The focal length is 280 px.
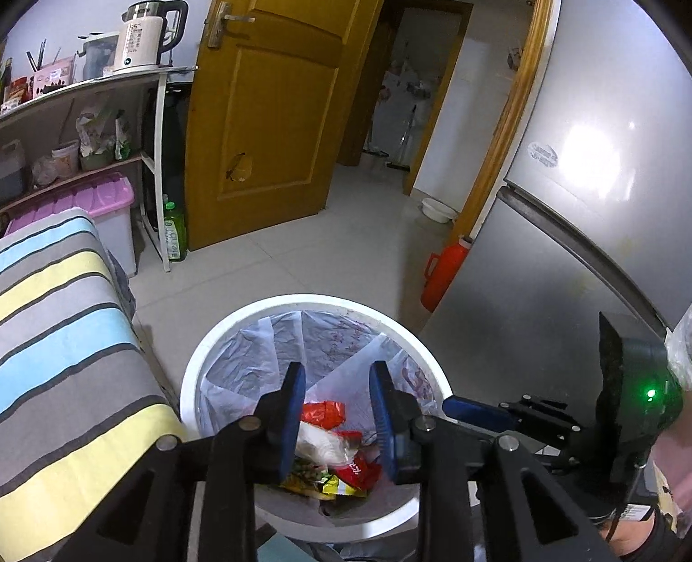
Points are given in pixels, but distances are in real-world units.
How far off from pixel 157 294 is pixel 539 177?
1.103m

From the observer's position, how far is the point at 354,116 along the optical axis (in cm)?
234.3

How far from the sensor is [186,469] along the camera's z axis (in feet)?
0.184

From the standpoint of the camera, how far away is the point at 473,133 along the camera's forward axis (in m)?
1.849

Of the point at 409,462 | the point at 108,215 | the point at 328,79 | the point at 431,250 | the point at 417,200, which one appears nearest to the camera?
the point at 409,462

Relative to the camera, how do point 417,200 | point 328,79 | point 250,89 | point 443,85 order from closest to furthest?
point 250,89
point 328,79
point 443,85
point 417,200

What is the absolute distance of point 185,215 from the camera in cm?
93.3

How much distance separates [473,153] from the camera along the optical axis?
192.9cm

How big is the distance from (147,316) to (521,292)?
1.011 meters

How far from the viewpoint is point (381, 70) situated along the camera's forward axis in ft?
7.316

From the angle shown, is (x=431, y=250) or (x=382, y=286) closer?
(x=382, y=286)

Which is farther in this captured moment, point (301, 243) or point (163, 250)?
point (301, 243)

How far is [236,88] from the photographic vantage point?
0.756 meters

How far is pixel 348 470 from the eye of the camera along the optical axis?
0.862 ft

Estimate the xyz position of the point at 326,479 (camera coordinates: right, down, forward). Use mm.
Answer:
(-21, 234, 271)

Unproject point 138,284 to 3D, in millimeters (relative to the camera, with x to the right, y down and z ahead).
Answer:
(-750, 2, 811)

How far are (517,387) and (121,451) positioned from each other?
0.674 metres

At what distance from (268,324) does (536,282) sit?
0.469 m

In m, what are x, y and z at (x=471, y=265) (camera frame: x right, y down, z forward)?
(0.260, -0.034, 0.540)

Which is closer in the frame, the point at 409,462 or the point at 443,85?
the point at 409,462

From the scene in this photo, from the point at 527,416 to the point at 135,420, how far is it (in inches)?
10.10

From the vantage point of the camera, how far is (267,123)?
3.124ft

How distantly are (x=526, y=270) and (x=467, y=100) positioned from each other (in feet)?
6.645
